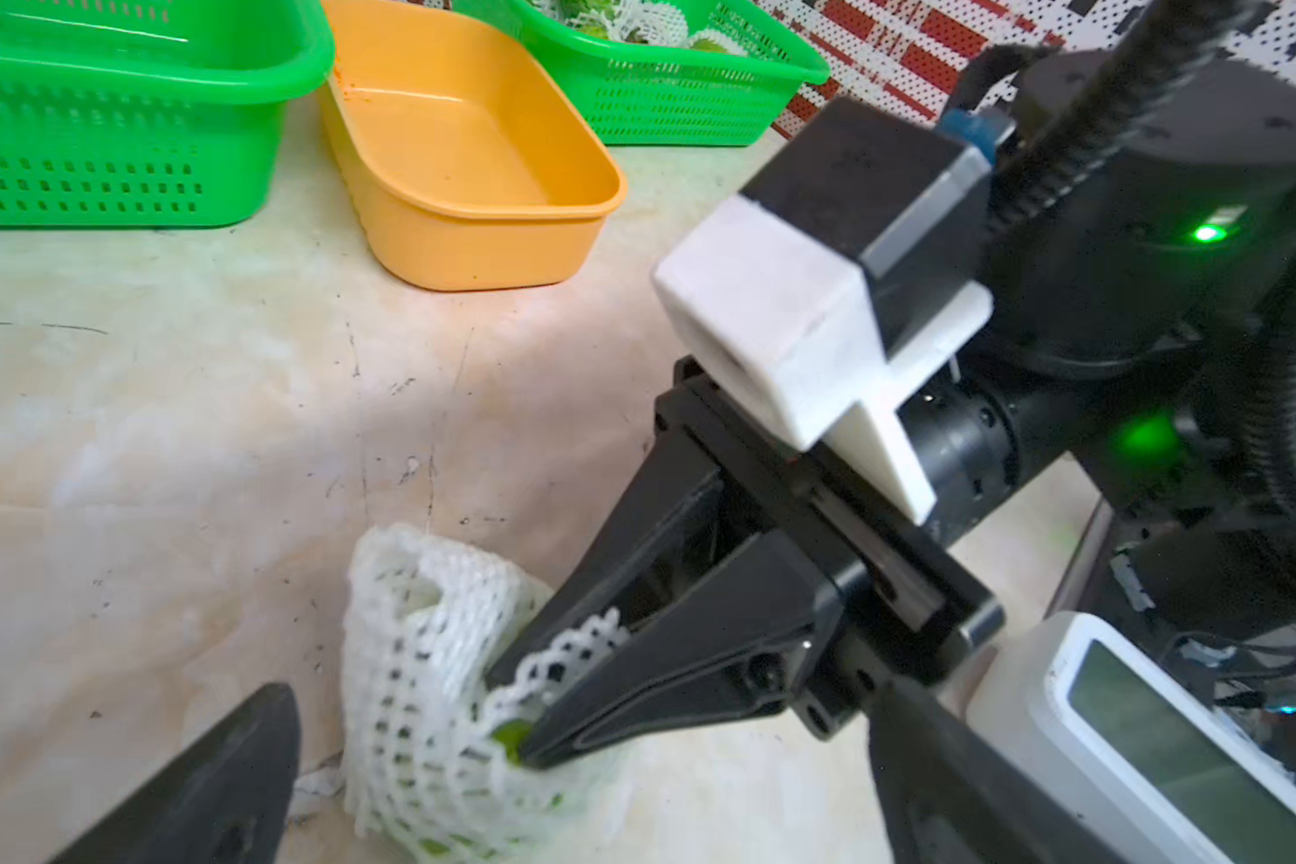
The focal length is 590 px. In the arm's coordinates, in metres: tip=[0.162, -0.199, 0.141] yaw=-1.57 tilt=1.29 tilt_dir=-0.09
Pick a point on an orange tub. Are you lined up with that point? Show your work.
Orange tub: pixel (483, 179)
Going straight down, the gripper lands at: (494, 819)
Error right in the image ≈ -0.040 m
Error up in the image ≈ 0.377 m
Image right, in the arm's axes = (cos(yaw), sin(yaw)) = (cos(-1.57), sin(-1.57)) = (0.001, -1.000)
Image up, in the arm's axes = (-sin(yaw), cos(yaw)) = (1.000, 0.001)
Move = error right · image right + error up · image up = -0.040 · (0.001, -1.000) + 0.377 · (1.000, 0.001) = (0.377, 0.040) m
New position = tip + move = (0.162, -0.199) + (0.377, 0.040) = (0.539, -0.159) m
Distance to move = √(0.377² + 0.040²) = 0.379 m
Lined up (within 0.02 m)? 0.379 ≥ 0.02, so no
